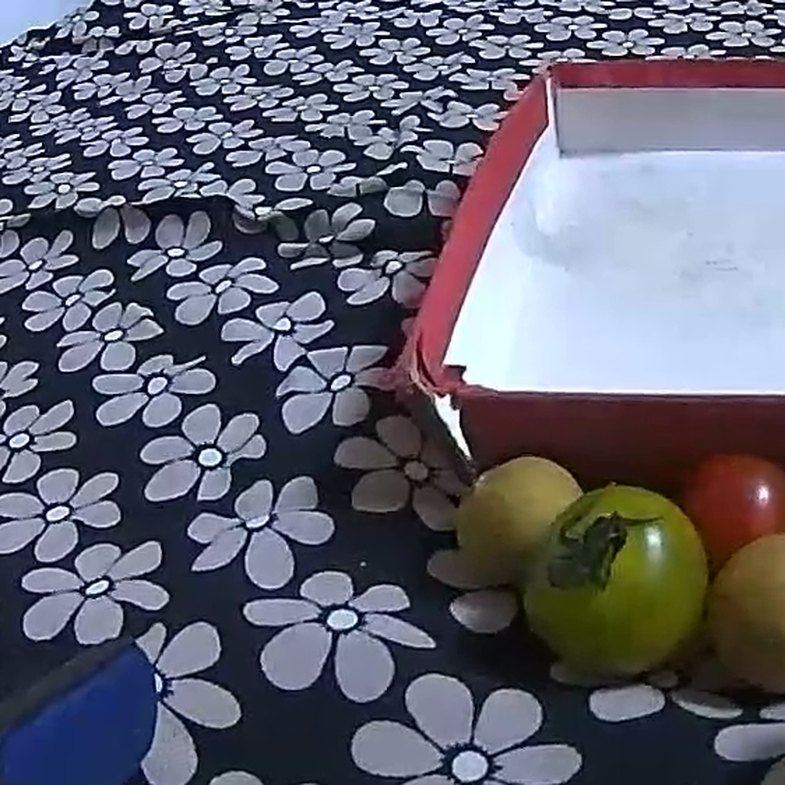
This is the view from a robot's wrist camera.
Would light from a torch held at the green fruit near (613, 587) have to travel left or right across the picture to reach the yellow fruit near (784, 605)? right
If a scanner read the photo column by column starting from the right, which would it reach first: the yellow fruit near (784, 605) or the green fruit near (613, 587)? the yellow fruit
